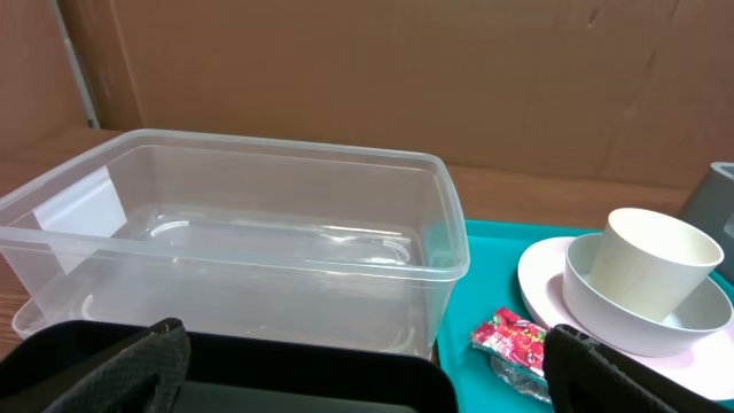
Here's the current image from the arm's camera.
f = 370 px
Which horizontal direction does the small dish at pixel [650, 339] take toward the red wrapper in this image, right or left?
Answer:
left
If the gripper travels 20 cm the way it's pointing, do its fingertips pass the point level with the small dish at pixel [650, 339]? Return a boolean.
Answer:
true
